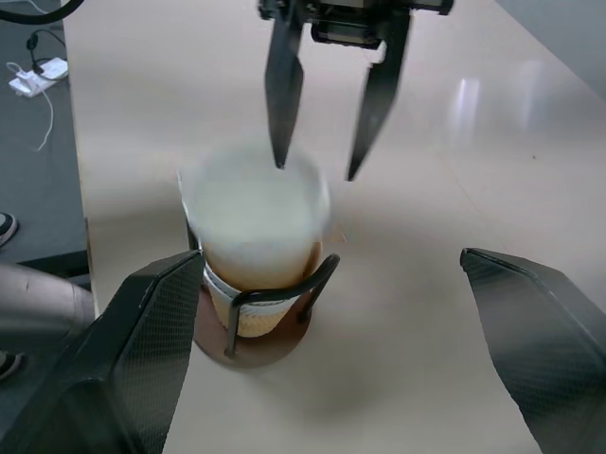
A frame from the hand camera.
(1) If I'm looking through this camera, how far away is the spot at (162, 304) (cm)? Leave out the unit.
Solution: 7.4
(2) Tell me: the spot at (482, 217) or the spot at (168, 413), which is nearer the camera?
Solution: spot at (168, 413)
(3) Which one's nearer, the spot at (80, 46) or the spot at (583, 330)?
Solution: spot at (583, 330)
(4) Along the viewing direction, how far away is the spot at (130, 283) (cm)? Leave out the unit.
Solution: 7.4
(5) Estimate the camera's range to the spot at (337, 36). [cm] Leave out the unit.
Solution: 17.1
(6) How far is the spot at (162, 304) to the spot at (168, 413) (cm)? Leave out the unit.
Solution: 2.2
